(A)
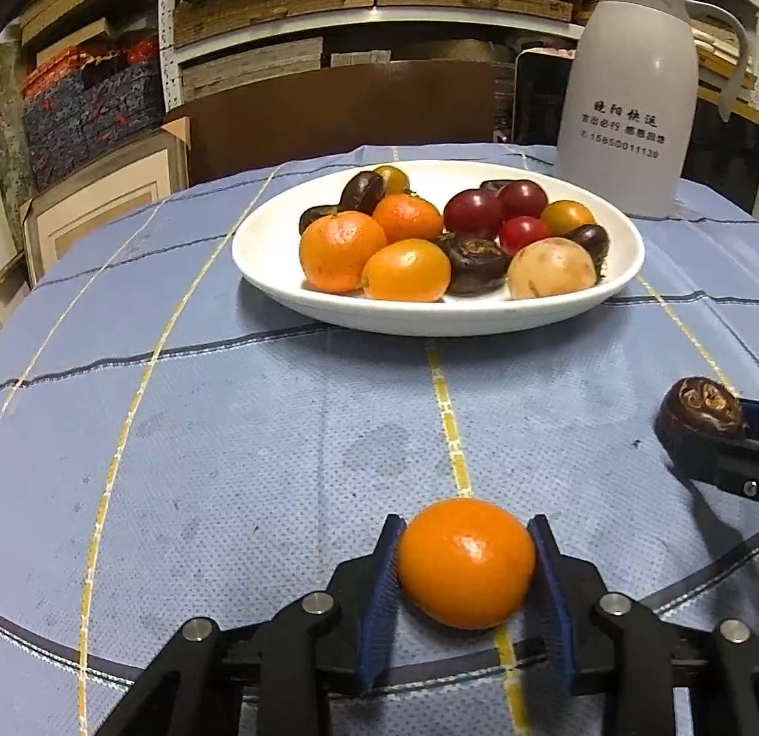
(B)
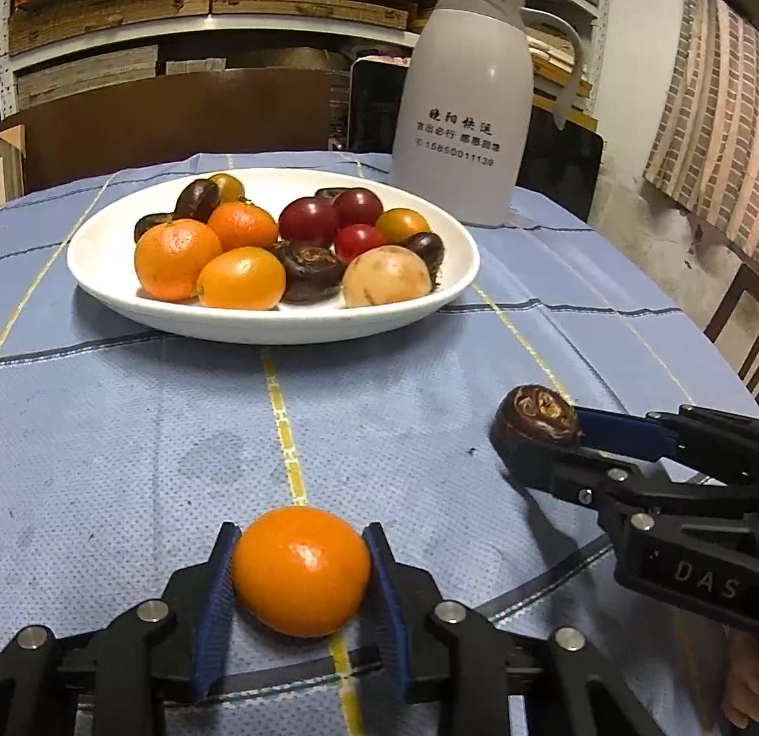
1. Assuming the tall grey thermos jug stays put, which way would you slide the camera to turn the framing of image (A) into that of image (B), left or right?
right
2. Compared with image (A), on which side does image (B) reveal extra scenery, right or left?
right
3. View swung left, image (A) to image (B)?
no
